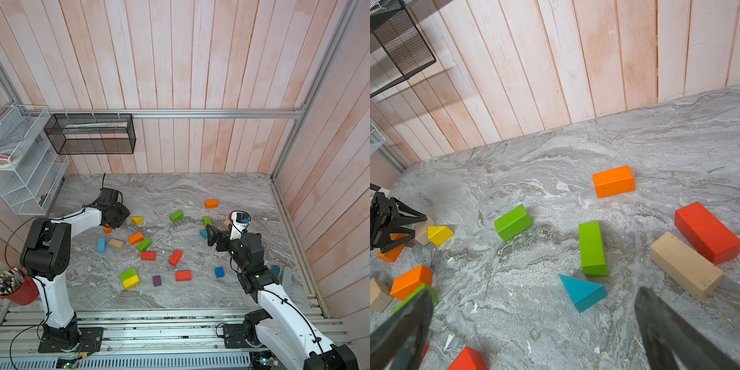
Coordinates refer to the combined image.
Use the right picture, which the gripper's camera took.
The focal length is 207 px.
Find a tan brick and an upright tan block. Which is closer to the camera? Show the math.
Tan brick: at (686, 265), depth ≈ 21.5 cm
Upright tan block: at (422, 231), depth ≈ 44.3 cm
Compare the depths: 21.5 < 44.3
Closer to the camera: tan brick
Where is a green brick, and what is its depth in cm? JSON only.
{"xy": [593, 248], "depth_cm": 26.9}
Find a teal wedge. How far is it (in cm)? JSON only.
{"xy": [583, 290], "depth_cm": 23.9}
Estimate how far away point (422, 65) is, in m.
0.520
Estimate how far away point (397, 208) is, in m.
0.397
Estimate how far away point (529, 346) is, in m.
0.252
